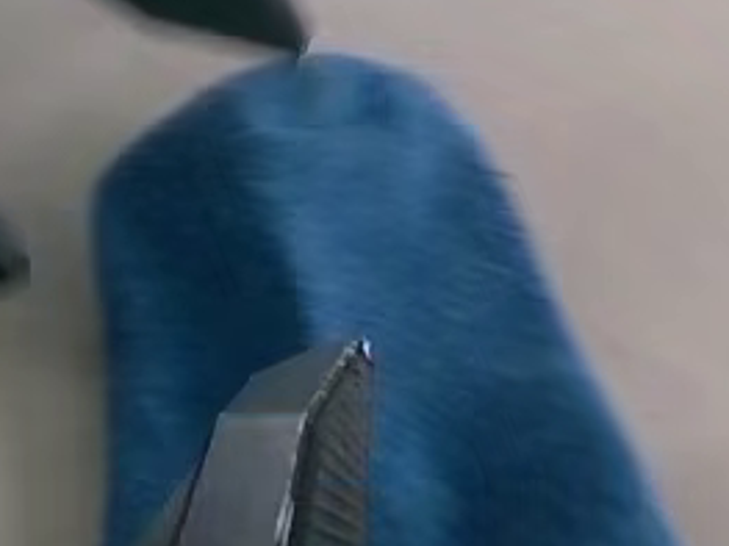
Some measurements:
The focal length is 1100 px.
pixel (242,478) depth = 7.4 cm.
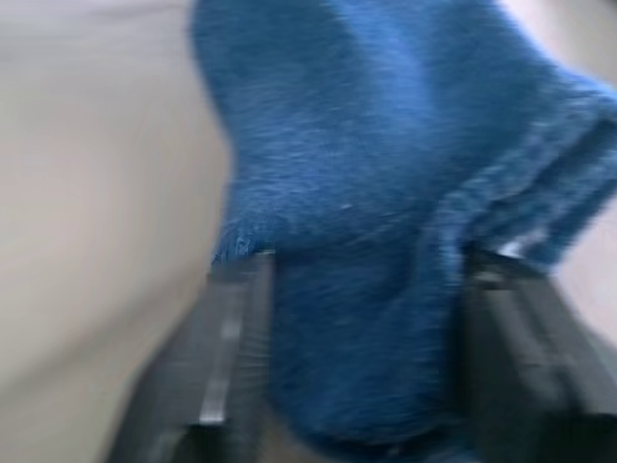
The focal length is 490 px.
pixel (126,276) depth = 11.5 cm.
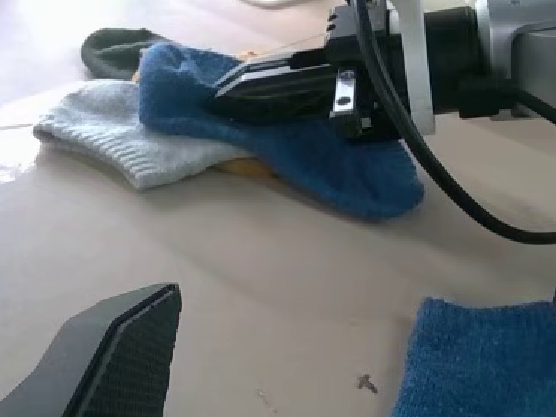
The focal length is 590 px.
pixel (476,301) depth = 24.9 cm.
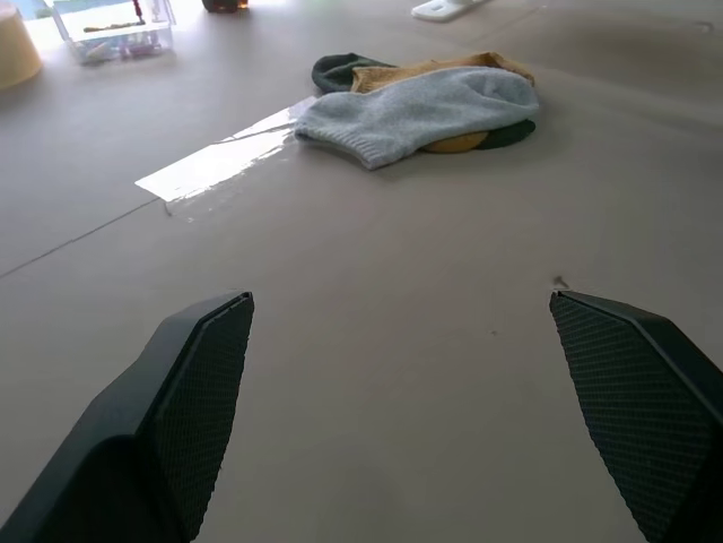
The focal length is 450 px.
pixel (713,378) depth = 6.3 cm.
